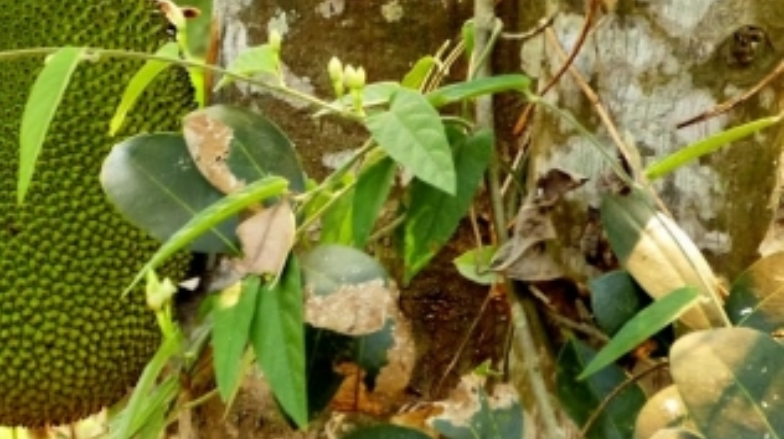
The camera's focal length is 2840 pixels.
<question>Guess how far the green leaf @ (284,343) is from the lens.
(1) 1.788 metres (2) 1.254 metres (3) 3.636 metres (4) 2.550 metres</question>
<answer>1</answer>
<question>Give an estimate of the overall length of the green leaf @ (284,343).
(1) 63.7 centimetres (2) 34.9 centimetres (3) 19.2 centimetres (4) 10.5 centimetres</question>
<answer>4</answer>
